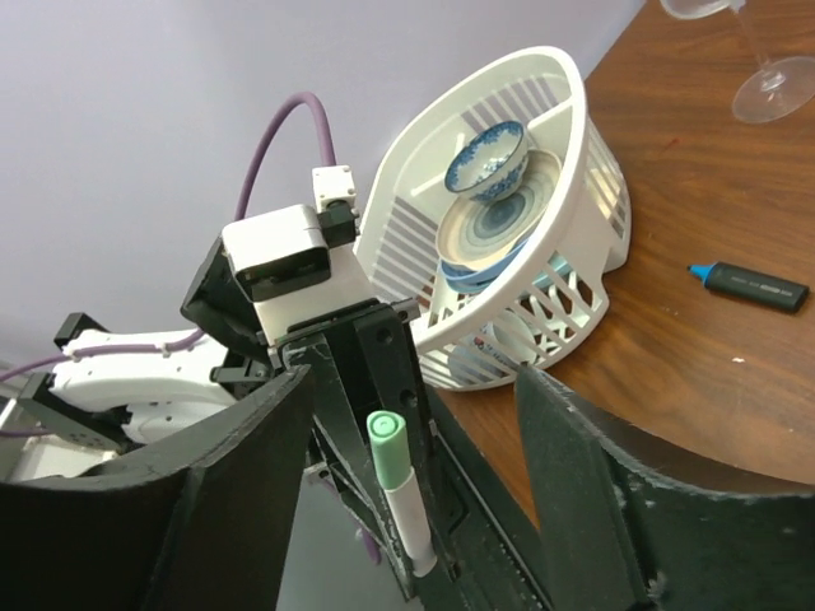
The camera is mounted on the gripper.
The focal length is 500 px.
Question: Toward which side of the frame must the black marker located at (779, 293) be moved to get to the green pen cap located at (386, 425)? Say left or right.
Answer: left

Question: If the green pen cap located at (386, 425) were pushed to the black marker located at (779, 293), would it move closer to the viewer or farther from the viewer?
Answer: farther

Question: is the green pen cap located at (386, 425) down or up from the black marker located at (779, 293) in the frame
Answer: down

